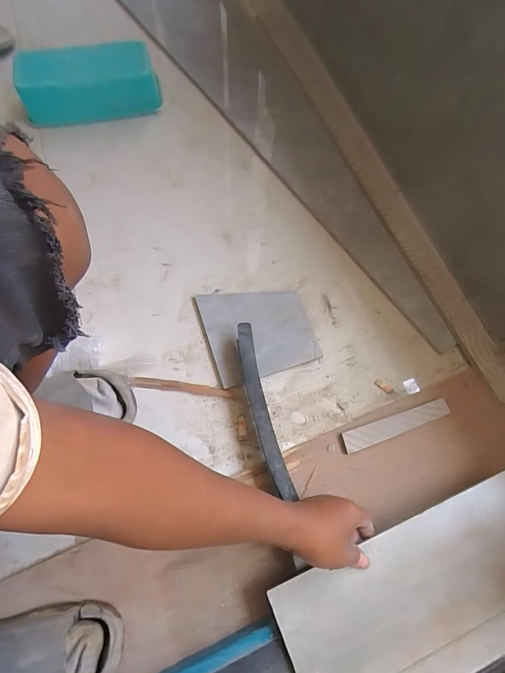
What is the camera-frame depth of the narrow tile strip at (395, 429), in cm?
49.1
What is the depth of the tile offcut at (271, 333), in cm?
53.0
